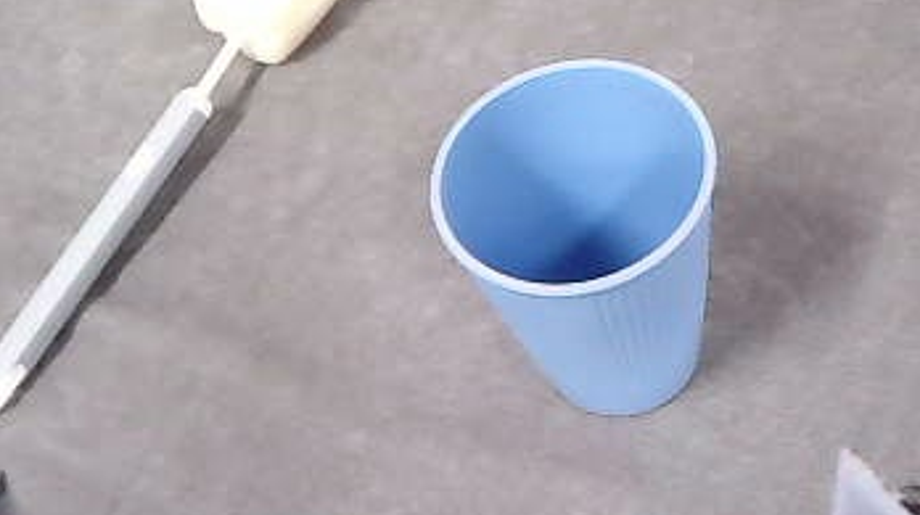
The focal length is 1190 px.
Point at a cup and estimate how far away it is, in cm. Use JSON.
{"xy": [572, 180], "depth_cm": 40.2}
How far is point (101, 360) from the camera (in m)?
0.49
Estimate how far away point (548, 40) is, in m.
0.52
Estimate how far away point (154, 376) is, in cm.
47.9
